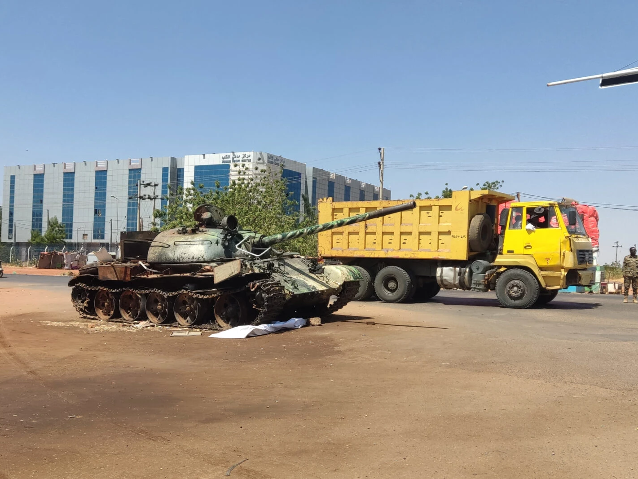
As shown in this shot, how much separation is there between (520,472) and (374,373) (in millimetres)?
3449

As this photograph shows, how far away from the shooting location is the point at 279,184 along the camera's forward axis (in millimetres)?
33674

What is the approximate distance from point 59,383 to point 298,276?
244 inches

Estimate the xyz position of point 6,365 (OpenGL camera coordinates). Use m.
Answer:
(-4.18, -1.68, -7.95)

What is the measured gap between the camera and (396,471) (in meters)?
4.05

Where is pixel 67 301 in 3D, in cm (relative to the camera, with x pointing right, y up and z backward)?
(-801, -198, -1893)

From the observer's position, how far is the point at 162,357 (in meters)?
8.77

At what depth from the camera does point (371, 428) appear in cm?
503

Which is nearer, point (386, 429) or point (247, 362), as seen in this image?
point (386, 429)

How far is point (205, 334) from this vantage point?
11293mm

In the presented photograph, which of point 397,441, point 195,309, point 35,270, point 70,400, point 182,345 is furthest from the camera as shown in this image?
point 35,270

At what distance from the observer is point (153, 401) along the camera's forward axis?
600 cm

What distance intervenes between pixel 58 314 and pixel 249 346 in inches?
307

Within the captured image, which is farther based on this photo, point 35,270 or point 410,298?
point 35,270

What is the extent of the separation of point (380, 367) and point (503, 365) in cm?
163

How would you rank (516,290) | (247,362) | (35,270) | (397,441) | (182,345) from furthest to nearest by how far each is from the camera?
(35,270) > (516,290) > (182,345) > (247,362) > (397,441)

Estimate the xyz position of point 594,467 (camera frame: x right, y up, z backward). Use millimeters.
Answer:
(1922, -1595, -4082)

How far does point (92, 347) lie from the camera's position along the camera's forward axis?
971 centimetres

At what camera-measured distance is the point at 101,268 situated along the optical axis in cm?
1345

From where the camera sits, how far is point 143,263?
13248mm

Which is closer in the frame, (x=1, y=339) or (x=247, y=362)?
(x=247, y=362)

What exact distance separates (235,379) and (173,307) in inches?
228

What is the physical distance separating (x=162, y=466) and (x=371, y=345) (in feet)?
18.6
